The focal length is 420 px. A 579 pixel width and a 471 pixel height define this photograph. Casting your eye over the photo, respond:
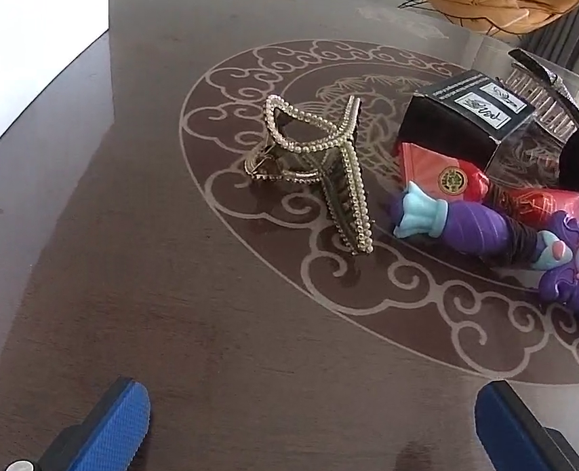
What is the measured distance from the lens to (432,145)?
0.739ft

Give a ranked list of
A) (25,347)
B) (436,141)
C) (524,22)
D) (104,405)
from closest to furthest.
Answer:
(104,405) → (25,347) → (436,141) → (524,22)

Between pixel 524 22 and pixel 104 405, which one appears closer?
pixel 104 405

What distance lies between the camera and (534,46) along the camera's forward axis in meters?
2.085

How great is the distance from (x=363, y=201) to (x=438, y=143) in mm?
91

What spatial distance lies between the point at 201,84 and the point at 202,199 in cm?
11.0

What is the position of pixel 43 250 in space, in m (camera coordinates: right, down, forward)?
(-0.098, 0.004, 0.146)

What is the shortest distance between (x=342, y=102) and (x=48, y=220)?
186 mm

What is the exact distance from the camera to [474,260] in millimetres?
178

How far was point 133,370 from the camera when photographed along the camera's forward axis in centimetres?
12.0

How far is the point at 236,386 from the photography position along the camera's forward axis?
122mm

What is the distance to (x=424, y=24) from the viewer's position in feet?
1.526

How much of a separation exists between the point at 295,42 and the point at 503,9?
5.494ft

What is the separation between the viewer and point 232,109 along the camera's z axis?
233 mm

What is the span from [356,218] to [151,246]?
80 mm

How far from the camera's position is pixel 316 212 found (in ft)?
0.596

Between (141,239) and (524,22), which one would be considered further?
(524,22)

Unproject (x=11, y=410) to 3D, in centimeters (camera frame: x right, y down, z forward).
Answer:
(-8.8, 5.3, 10.1)

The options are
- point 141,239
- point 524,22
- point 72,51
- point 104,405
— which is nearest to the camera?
point 104,405

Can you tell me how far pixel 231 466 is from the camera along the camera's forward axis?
10.4cm

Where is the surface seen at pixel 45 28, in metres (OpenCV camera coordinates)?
(-0.154, -0.134, 0.208)

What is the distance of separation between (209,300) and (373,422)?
0.069 m

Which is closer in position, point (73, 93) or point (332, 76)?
point (73, 93)
